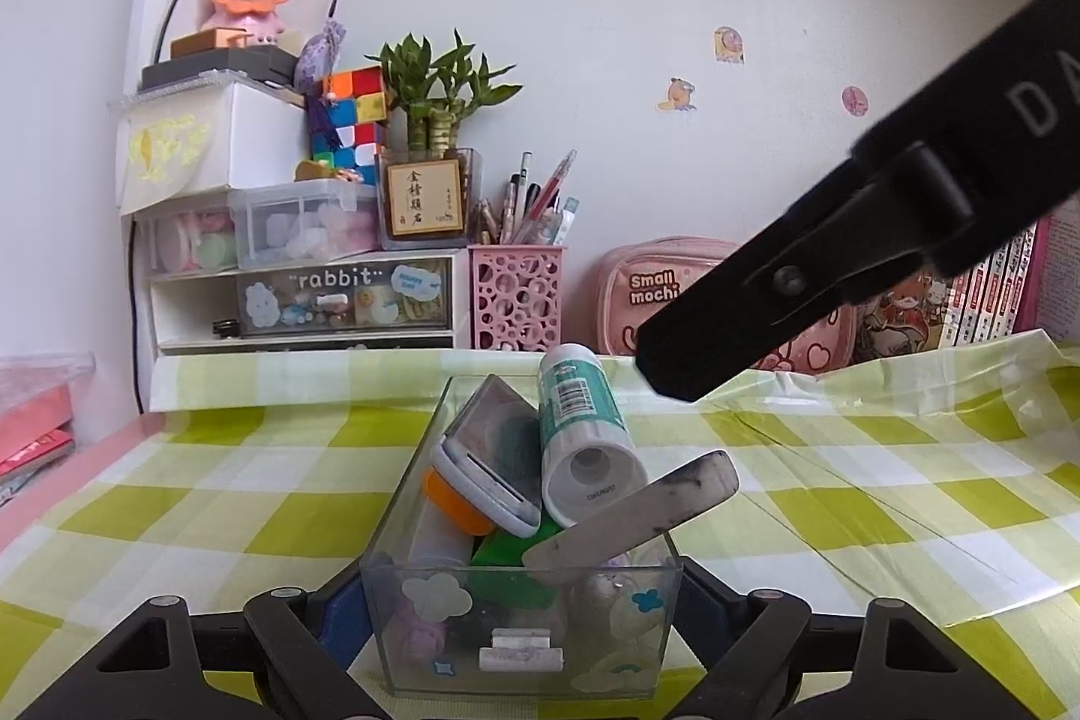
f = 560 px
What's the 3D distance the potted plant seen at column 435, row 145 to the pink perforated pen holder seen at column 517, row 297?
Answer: 0.139 m
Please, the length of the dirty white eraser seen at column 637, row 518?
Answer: 0.048 m
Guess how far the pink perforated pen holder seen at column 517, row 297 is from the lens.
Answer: 0.426 m
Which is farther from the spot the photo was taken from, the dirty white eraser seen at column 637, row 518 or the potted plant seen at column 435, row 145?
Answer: the potted plant
